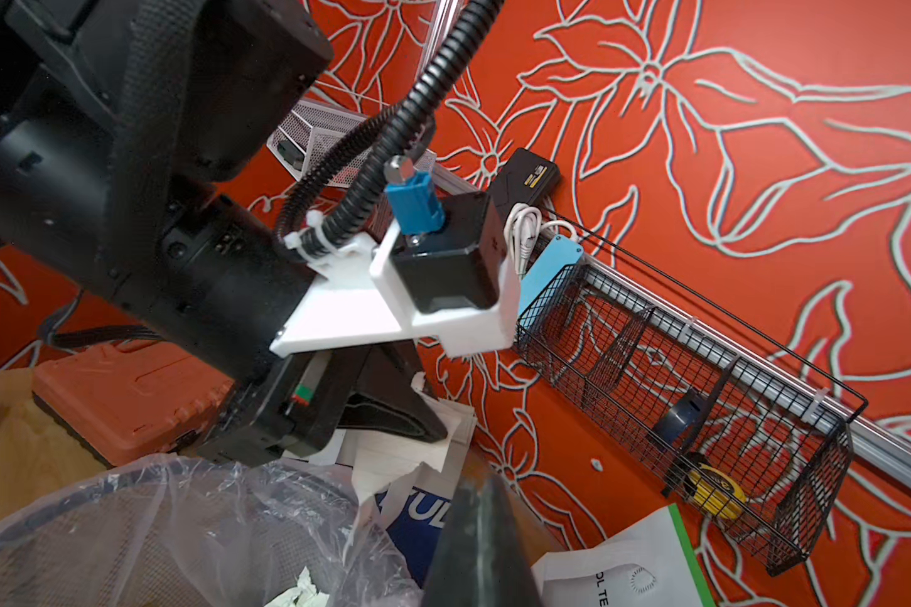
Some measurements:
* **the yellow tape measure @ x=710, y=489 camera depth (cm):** 42.3
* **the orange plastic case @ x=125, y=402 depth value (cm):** 54.0
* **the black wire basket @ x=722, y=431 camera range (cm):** 54.1
